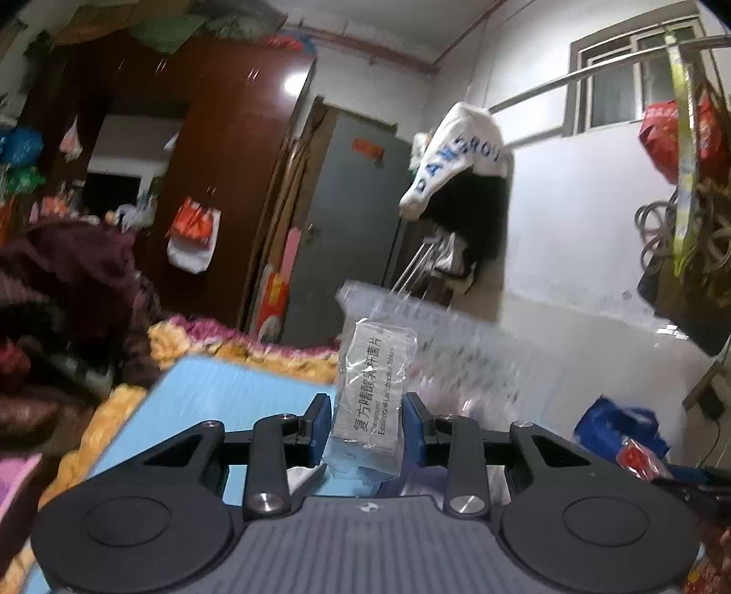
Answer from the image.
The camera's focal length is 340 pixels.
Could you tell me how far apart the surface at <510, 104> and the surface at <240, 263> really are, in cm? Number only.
190.8
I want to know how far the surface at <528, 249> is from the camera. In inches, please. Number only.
47.5
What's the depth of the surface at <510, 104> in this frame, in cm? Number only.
117.3
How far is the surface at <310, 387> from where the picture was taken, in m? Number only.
0.403
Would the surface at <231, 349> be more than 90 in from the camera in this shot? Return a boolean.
false
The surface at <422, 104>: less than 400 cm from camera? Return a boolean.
true
